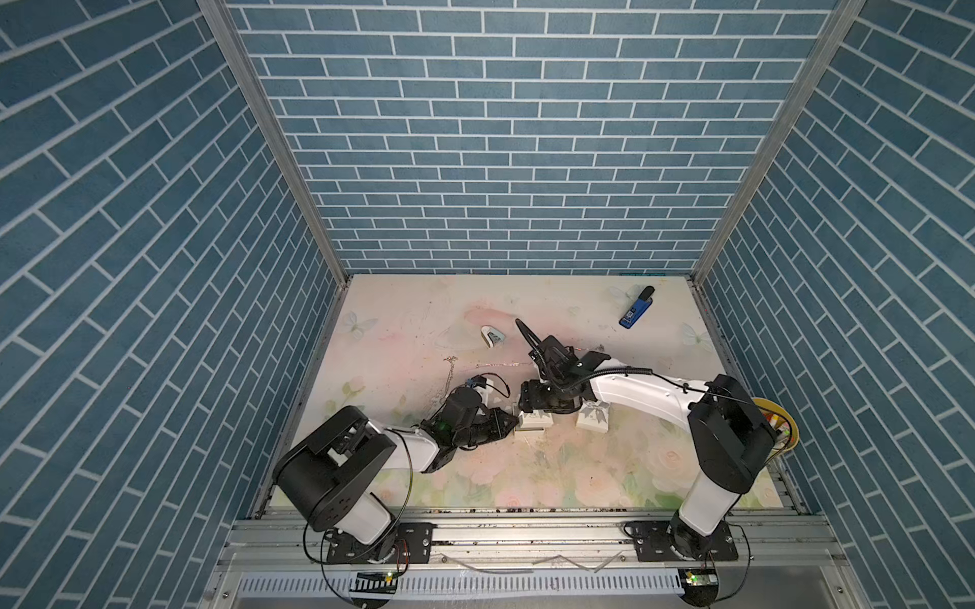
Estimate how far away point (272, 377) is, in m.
0.903
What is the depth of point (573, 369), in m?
0.665
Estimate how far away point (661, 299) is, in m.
1.194
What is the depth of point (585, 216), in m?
1.096
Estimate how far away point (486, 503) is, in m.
0.805
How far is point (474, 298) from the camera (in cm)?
117.9
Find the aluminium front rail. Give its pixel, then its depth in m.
(781, 542), 0.774 m
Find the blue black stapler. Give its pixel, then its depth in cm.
(644, 299), 112.1 cm
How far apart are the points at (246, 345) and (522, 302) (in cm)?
72.1
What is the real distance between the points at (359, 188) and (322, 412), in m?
0.598
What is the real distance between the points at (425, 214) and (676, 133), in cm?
69.0
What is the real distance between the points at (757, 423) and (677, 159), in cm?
72.4
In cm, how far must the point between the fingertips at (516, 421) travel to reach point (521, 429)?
2.4
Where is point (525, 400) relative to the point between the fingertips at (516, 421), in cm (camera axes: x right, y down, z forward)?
1.6, -7.0, -8.1
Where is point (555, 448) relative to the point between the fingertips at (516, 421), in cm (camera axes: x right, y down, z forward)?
9.2, 6.2, -0.4
